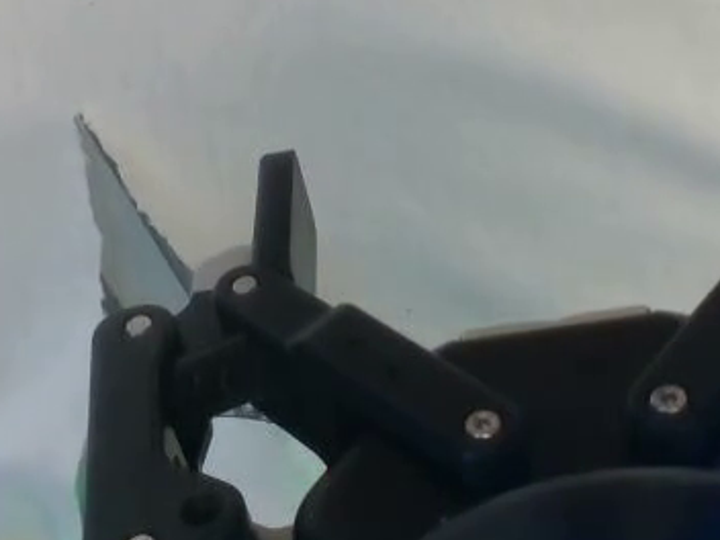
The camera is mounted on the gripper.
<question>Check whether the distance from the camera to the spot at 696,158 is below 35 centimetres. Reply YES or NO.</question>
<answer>NO</answer>
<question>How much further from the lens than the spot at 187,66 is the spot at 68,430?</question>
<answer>13.2 centimetres</answer>
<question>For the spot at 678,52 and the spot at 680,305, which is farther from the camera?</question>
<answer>the spot at 680,305</answer>
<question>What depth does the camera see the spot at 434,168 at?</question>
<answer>54.1 centimetres</answer>
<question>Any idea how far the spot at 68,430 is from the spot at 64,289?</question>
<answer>9.3 centimetres</answer>
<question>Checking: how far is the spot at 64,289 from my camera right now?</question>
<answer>57.9 centimetres</answer>
